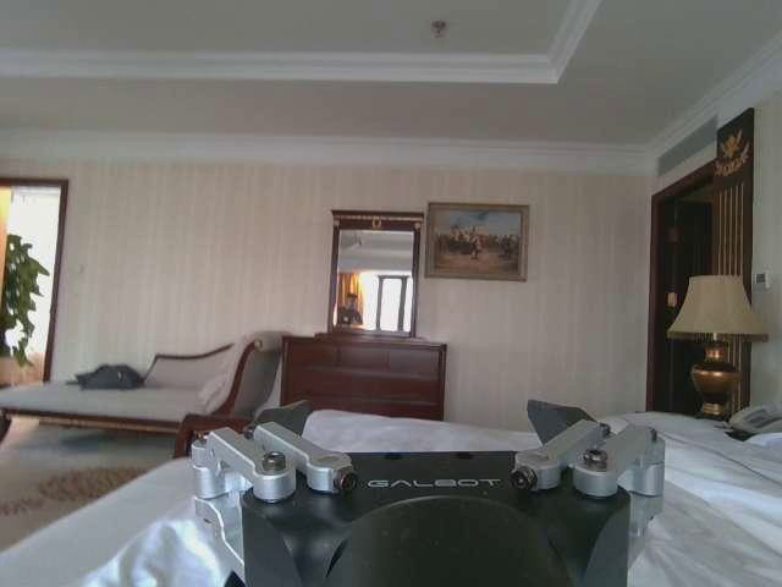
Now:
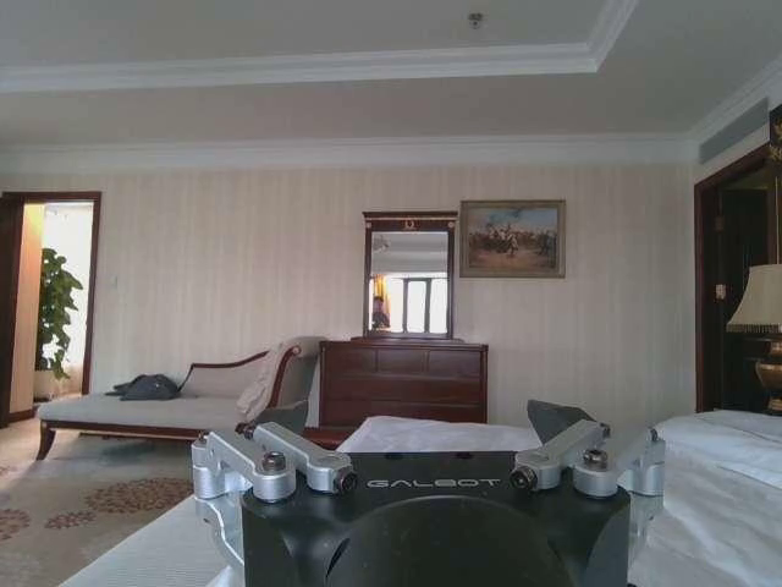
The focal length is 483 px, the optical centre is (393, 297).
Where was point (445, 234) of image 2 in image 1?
[411, 234]
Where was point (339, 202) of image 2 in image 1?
[308, 199]
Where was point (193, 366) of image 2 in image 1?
[157, 357]
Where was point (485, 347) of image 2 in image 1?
[444, 347]
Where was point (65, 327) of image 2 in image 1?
[29, 313]
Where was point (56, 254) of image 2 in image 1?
[22, 241]
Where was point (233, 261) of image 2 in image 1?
[202, 253]
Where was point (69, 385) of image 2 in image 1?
[32, 373]
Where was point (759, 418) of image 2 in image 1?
[679, 420]
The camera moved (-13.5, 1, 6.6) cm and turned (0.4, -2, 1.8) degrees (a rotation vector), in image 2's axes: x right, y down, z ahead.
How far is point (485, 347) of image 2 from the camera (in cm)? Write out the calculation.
Same point in image 1: (444, 347)
Lens distortion: small
Corrected for the turn = (444, 347) rotated by (-0.4, 2, -1.8) degrees = (463, 349)
Shift in x = 463 - 485 = -22 px
Pixels from centre = 463 - 393 = 70 px
Depth = (focal length * move right - pixels from centre * move ahead) / shift = (483 * (-13.5) - 70 * 6.6) / (-22) = (-6520.5 - 462) / (-22) = -6982.5 / (-22) = 317.4 cm
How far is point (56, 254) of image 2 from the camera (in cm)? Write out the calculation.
Same point in image 1: (22, 241)
Lens distortion: small
Corrected for the turn = (22, 241) rotated by (-0.4, 2, -1.8) degrees = (47, 257)
Shift in x = 47 - 56 = -9 px, too small to triangulate
Depth by eye ≈ 436.0 cm
